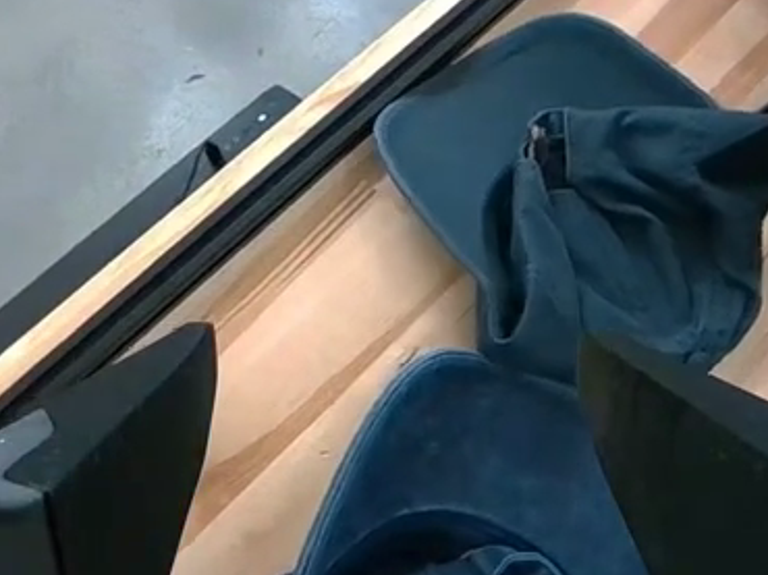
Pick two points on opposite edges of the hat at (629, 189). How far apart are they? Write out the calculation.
Physical size ~ 16.4 cm
Endpoints: (470, 271), (762, 121)
Size in the image = sqrt((762 - 470)**2 + (271 - 121)**2) = 328 px
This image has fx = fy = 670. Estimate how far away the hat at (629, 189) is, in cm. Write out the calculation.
Distance = focal length * physical size / size in the image = 670 * 16.4 / 328 = 33.5 cm
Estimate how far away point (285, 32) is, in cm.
146.5
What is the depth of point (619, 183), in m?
0.363
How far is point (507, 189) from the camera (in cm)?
35.8
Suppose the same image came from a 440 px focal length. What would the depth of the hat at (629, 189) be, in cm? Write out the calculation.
Distance = focal length * physical size / size in the image = 440 * 16.4 / 328 = 22.0 cm
